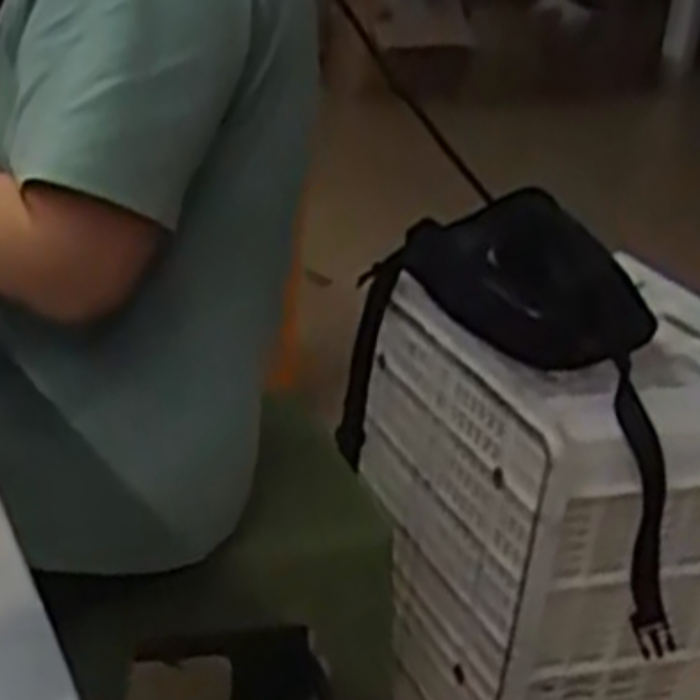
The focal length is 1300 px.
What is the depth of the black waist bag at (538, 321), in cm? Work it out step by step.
Edges: (417, 224), (673, 648)
True size ~ 47.0 cm
Size in the image = sqrt((673 - 417)**2 + (648 - 224)**2) = 495 px
Depth = focal length * true size / size in the image = 1300 * 47.0 / 495 = 123.4 cm
